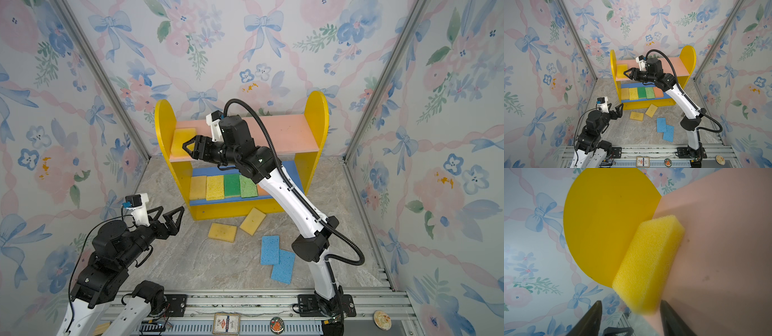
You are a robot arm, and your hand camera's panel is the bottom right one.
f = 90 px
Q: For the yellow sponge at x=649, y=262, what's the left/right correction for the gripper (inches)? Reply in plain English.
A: Around 0.9in right.
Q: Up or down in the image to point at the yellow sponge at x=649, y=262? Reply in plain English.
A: Shift up, then it points at the yellow sponge at x=649, y=262.
